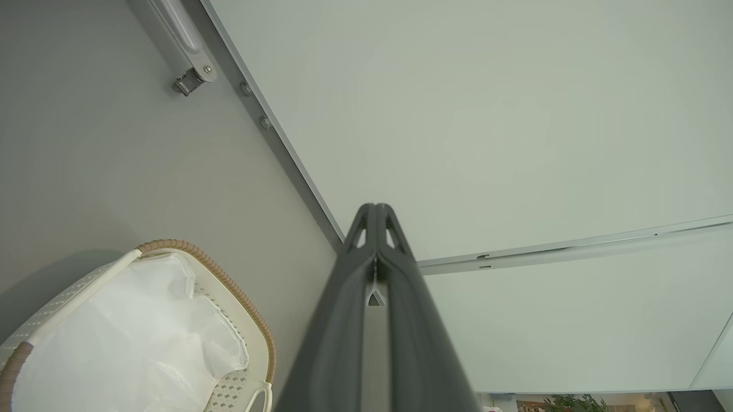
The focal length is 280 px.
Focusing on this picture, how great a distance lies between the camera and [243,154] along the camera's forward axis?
0.680 m

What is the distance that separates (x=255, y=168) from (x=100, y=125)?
326 mm

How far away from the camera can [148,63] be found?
502 mm

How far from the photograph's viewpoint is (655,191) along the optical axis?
62.2 cm

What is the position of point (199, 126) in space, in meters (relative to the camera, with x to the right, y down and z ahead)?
(-0.354, -0.148, 0.581)

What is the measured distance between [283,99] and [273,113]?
4.7 cm

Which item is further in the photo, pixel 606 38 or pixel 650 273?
pixel 650 273

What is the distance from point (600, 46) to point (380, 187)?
1.740 ft

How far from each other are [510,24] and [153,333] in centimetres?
76.1

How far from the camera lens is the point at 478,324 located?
3.508 feet

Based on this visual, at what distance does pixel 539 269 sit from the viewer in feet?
2.793

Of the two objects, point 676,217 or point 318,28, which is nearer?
point 318,28

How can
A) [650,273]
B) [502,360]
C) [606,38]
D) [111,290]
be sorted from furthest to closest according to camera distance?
[502,360] > [650,273] > [606,38] > [111,290]

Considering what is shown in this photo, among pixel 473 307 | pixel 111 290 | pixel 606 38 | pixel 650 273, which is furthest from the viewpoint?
pixel 473 307

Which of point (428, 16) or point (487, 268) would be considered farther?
point (487, 268)

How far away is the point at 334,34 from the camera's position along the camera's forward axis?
0.561 m

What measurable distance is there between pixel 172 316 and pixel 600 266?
1.049m

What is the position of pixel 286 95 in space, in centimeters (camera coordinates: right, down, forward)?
(-19.3, -23.9, 65.6)

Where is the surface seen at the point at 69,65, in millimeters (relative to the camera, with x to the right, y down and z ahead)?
(-443, -195, 387)

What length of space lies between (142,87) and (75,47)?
10.3 cm

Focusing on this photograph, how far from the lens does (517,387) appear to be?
1307 mm

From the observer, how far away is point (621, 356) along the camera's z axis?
1.043 metres

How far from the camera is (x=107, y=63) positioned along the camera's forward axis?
437 mm
